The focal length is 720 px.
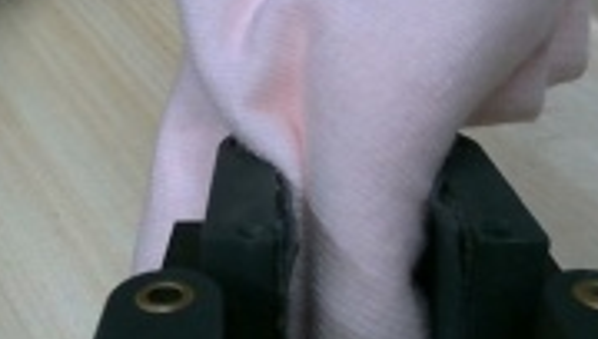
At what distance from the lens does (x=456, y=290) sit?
0.07 metres

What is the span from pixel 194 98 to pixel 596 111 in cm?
9.7

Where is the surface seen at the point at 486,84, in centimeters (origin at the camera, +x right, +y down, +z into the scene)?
(2.1, -1.0, 8.3)

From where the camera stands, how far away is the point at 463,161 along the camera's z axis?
88 mm

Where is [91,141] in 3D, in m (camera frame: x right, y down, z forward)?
(-0.053, -0.007, 0.184)

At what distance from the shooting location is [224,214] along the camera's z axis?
0.249 feet

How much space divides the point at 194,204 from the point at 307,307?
0.02 meters

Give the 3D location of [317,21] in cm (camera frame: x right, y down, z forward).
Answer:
(0.2, -1.7, 8.3)

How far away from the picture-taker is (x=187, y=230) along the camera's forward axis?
0.08 m

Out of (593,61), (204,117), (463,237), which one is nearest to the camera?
(463,237)

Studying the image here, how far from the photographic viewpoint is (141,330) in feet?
0.21

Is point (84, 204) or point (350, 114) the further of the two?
point (84, 204)

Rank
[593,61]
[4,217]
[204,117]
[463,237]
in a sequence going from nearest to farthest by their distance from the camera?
1. [463,237]
2. [204,117]
3. [593,61]
4. [4,217]

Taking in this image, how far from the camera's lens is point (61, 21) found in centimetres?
20.2

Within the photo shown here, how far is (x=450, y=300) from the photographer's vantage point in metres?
0.07

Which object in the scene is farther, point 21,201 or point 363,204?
point 21,201

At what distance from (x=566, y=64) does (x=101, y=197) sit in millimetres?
120

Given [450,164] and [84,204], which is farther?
[84,204]

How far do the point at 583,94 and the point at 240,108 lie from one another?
0.10 meters

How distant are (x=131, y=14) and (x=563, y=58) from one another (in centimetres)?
13.6

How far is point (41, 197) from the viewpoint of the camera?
180mm

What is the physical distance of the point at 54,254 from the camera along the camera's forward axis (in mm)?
173

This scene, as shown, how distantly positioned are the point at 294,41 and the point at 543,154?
8.8cm
